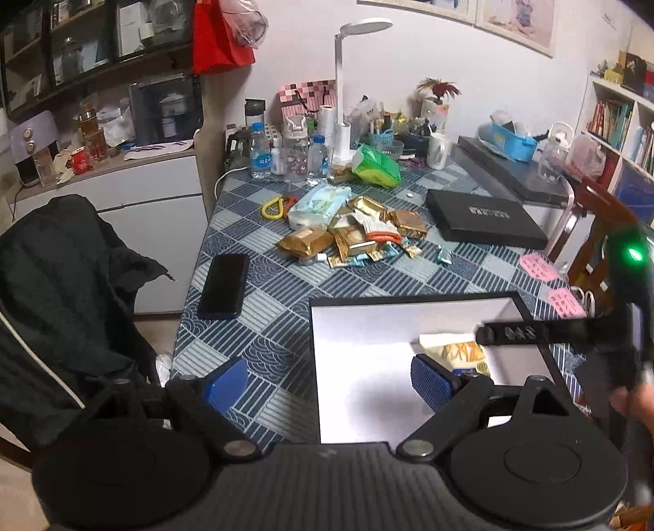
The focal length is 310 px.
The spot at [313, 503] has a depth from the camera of four centimetres.
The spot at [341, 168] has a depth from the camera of eighty-three centimetres.
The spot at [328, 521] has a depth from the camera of four centimetres.
